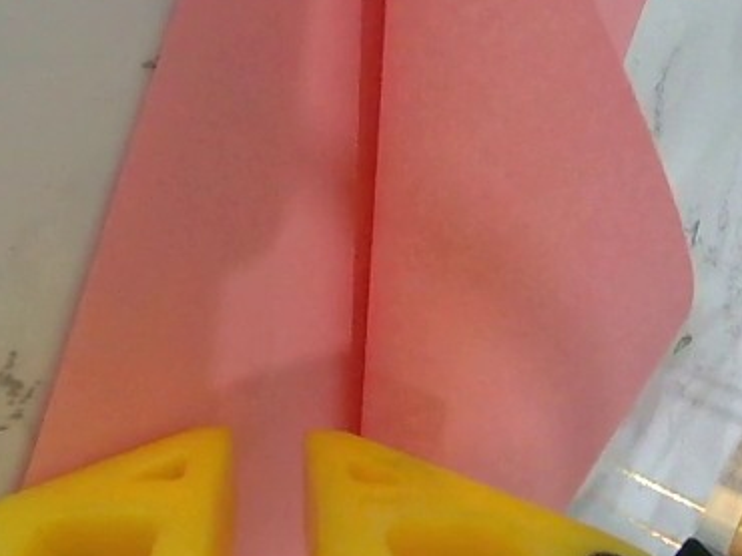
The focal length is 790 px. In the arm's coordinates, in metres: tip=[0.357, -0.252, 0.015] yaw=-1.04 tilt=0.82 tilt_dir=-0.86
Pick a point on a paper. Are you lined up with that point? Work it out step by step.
Paper: at (466, 149)
Where the gripper would land, going straight down: (254, 460)
Offset right in the picture ~ 0.032 m
Offset up in the picture ~ 0.035 m
Picture right, in the arm's axes = (cos(yaw), sin(yaw)) = (cos(-1.04), sin(-1.04)) = (0.506, -0.862)
Picture up, in the arm's axes = (-sin(yaw), cos(yaw)) = (0.862, 0.506)
Move = offset right * picture right + offset up * picture up = 0.032 * (0.506, -0.862) + 0.035 * (0.862, 0.506) = (0.046, -0.010) m
Goal = tip + move = (0.357, -0.252) + (0.046, -0.010) = (0.403, -0.262) m
Distance to move = sqrt(0.046**2 + (-0.010)**2) = 0.047 m
Lined up (within 0.02 m)? 0.047 >= 0.02, so no
